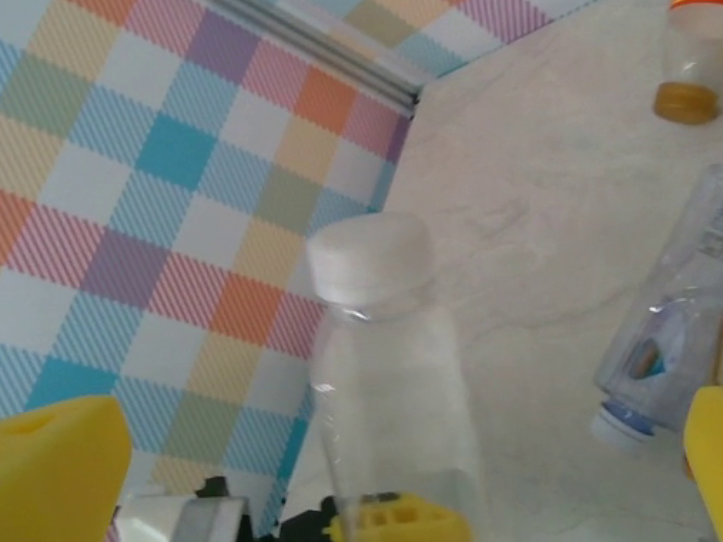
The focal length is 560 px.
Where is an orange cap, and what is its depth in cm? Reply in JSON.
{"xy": [682, 103], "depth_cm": 39.2}
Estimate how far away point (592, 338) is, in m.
0.421
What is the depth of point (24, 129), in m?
0.701
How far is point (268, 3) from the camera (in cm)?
83.4
